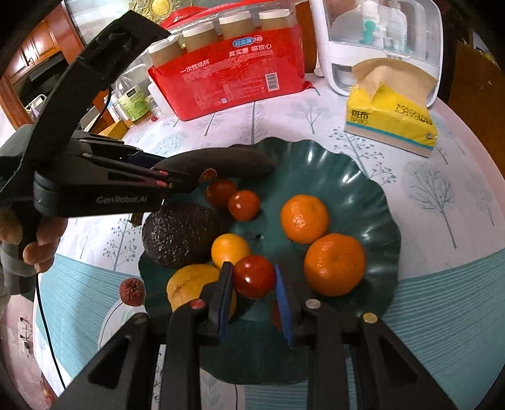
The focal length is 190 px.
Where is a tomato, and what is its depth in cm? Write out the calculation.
Pixel: (253, 272)
Edges: (254, 254), (254, 298)
Apparent size = 298 - 254 = 44 px
True size ≈ 2.8 cm
Distance = focal length · true size / apparent size = 190 · 2.8 / 44 = 12.1 cm
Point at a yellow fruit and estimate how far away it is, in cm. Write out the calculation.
Pixel: (228, 247)
Edges: (212, 260), (243, 239)
Apparent size = √((243 - 212)² + (260 - 239)²) = 37 px
True size ≈ 3.0 cm
Distance = focal length · true size / apparent size = 190 · 3.0 / 37 = 15.4 cm
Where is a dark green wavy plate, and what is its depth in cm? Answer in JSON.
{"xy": [253, 353], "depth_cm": 11.9}
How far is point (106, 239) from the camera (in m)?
0.241
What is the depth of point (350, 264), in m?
0.113
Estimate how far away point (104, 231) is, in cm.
25.3
